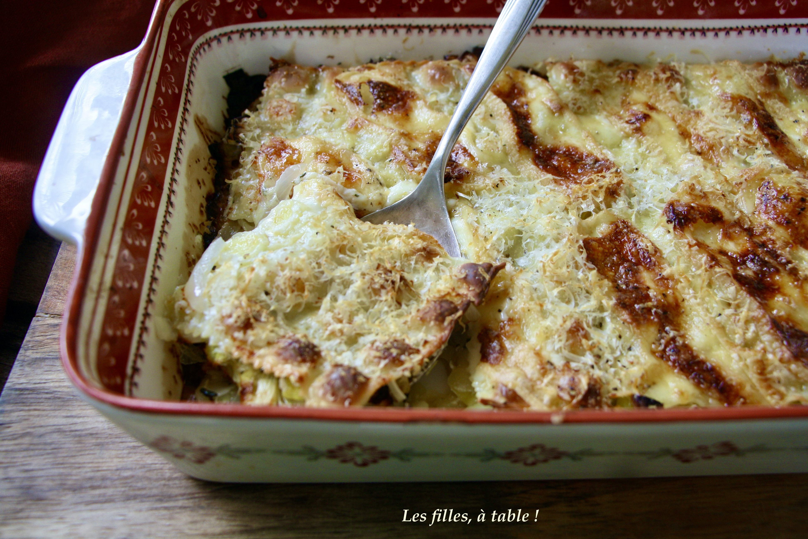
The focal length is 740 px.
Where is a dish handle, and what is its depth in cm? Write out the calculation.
Location: (81, 148)
Opposite edges: (51, 234), (114, 57)
Size in the image = sqrt((114 - 51)^2 + (234 - 57)^2) = 188 px
Physical size: about 7.0 cm
Distance = focal length * physical size / size in the image = 740 * 7.0 / 188 = 27.6 cm
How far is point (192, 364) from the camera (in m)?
0.30
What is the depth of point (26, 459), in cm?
29.1
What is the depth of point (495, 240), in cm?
32.2
